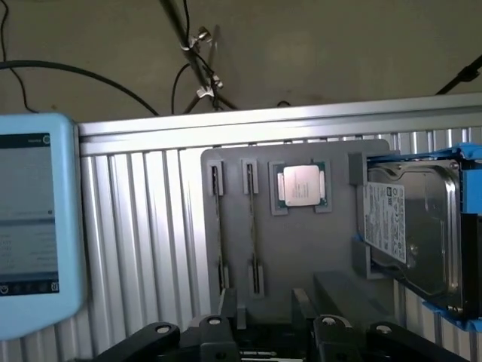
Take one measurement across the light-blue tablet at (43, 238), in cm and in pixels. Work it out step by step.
True size ≈ 21.8 cm
Edge pixels: (43, 113), (43, 327)
Size in the image = 327 − 113 = 214 px
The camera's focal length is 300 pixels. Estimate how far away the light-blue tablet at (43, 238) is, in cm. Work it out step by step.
Depth = focal length × true size / size in the image = 300 × 21.8 / 214 = 30.6 cm
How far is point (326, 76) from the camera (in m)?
1.18
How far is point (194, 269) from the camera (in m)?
0.34
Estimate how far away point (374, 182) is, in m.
0.28
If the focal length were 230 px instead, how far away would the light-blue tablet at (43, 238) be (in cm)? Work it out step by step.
Depth = focal length × true size / size in the image = 230 × 21.8 / 214 = 23.4 cm
